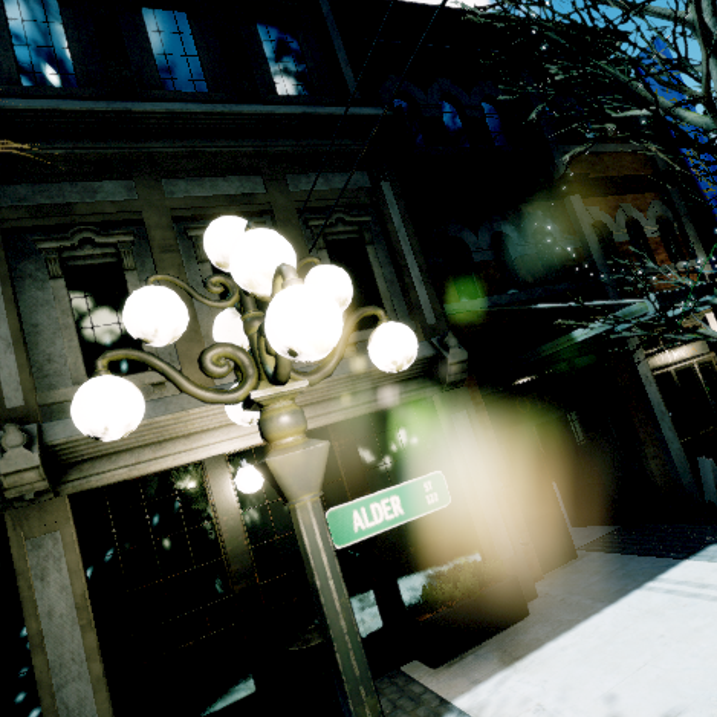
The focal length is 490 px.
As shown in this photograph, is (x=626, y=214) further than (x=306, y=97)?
Yes

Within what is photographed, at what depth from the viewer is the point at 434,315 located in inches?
279

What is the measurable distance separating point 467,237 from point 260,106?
12.3ft

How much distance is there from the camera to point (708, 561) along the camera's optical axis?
5817 mm

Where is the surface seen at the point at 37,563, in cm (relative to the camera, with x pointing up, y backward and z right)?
(-198, -471, -308)

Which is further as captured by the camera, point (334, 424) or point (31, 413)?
point (334, 424)

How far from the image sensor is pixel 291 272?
1.60 meters

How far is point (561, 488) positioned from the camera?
9.13 meters

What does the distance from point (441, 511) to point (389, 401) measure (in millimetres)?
1639

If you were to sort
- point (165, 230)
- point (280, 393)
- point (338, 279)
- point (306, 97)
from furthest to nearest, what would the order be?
point (306, 97) → point (165, 230) → point (338, 279) → point (280, 393)

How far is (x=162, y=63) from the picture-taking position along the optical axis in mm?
6945

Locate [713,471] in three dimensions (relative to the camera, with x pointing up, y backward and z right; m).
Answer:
(-1.90, -7.94, 5.93)

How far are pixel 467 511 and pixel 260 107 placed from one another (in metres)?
6.18

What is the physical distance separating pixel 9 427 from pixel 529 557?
6.62m

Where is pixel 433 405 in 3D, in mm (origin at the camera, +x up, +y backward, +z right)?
(-676, -6842, 1063)

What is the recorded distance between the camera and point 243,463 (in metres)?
5.42

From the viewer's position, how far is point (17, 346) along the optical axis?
5.15m

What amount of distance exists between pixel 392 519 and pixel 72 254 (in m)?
5.28

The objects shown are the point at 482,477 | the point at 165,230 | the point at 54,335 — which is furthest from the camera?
the point at 482,477

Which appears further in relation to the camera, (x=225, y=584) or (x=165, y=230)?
(x=165, y=230)

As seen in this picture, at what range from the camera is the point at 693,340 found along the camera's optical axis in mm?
5195

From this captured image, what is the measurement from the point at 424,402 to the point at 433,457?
77 centimetres

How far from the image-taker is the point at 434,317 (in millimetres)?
7095
